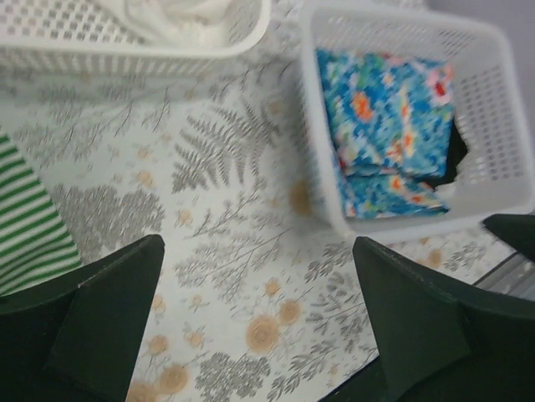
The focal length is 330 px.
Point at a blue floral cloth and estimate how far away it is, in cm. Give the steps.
Pixel: (389, 104)
Edge pixels: (384, 54), (388, 215)
Apparent size = sqrt((388 - 384)^2 + (215 - 54)^2) = 161 px
True size ≈ 20.6 cm
Depth = focal length * true size / apparent size = 330 * 20.6 / 161 = 42.2 cm
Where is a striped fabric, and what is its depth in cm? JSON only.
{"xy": [38, 249], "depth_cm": 26.4}
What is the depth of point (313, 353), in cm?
40.2
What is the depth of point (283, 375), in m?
0.39
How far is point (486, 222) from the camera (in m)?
0.22
